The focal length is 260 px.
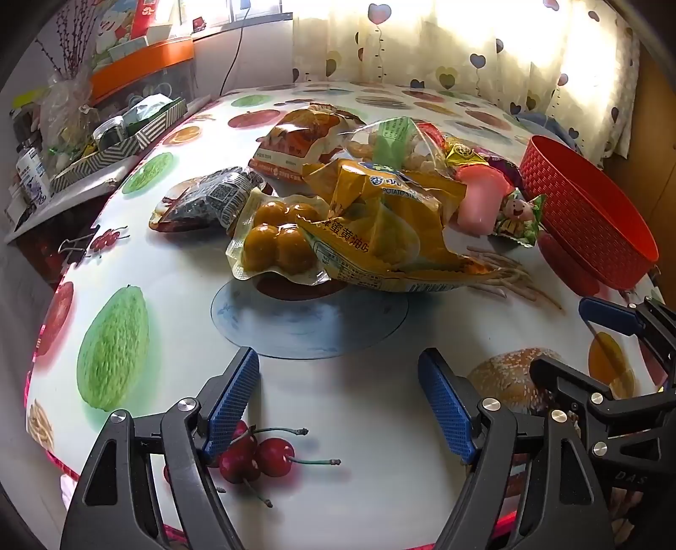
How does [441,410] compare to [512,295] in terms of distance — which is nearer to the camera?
[441,410]

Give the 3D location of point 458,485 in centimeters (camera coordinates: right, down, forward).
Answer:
(5.7, 9.3, 8.3)

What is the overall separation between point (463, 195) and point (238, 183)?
153 mm

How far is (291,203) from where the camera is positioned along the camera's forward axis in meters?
0.166

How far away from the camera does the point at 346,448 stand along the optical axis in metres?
0.098

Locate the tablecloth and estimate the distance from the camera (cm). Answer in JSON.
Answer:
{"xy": [168, 262], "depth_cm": 15.9}

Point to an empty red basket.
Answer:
(587,212)

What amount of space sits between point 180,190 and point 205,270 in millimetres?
120

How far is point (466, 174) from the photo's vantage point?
16.0 centimetres

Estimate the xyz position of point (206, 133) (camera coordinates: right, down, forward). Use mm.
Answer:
(-191, -222, 301)

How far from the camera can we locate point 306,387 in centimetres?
11.5

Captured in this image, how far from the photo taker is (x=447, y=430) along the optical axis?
0.076 metres

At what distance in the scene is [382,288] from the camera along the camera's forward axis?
0.420 ft

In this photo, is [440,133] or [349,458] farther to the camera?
[440,133]

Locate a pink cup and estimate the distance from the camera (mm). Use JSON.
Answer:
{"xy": [481, 199], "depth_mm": 153}

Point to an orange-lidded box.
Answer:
(143, 63)

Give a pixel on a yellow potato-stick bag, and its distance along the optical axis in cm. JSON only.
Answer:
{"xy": [380, 237], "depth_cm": 11.2}

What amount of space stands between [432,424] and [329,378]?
0.178ft

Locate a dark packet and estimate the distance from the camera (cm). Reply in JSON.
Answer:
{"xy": [203, 202], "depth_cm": 16.1}

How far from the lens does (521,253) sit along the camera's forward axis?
0.167m

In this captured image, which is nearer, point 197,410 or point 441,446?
point 197,410

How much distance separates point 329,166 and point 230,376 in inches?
4.88

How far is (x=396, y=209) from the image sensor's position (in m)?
0.107
